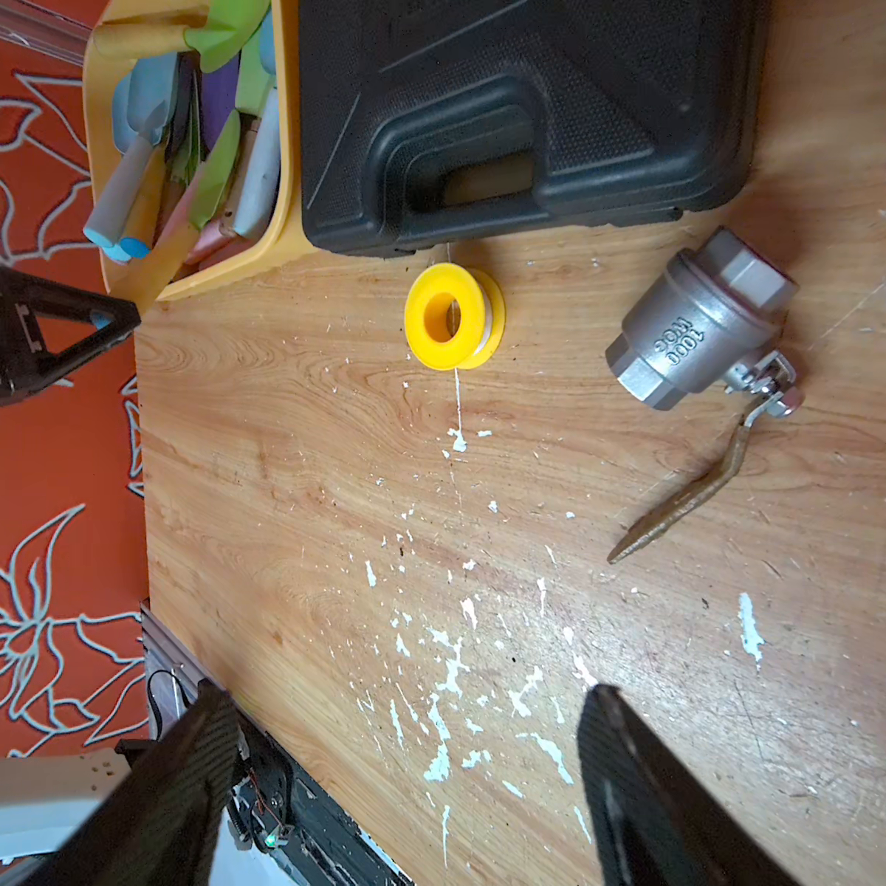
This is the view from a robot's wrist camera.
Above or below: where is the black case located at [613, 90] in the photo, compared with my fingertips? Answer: Above
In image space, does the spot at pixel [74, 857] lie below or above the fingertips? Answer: Below
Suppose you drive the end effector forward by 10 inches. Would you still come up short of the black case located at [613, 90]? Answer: No
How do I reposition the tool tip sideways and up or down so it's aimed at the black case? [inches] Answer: 2.9 inches right, 4.4 inches up
